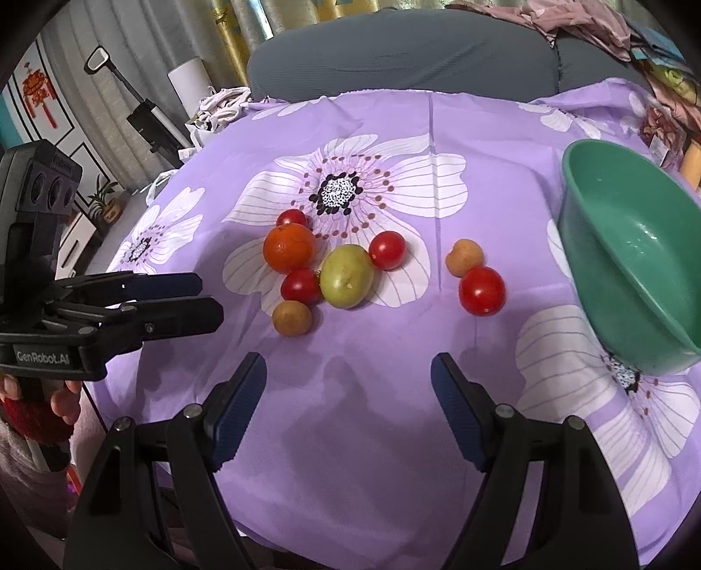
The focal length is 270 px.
**To pick up the green fruit at (x=346, y=276), how wide is it across?
[1] 3.4 centimetres
[2] 6.7 centimetres
[3] 13.0 centimetres**
1

**What distance is the orange at (x=290, y=244) from the camera at?
[1] 19.2 centimetres
[2] 9.7 centimetres**
1

**Estimate how far from the lens the green fruit at (x=346, y=276) is.
[1] 25.1 centimetres
[2] 16.7 centimetres
[3] 56.9 centimetres
[4] 37.8 centimetres**
2

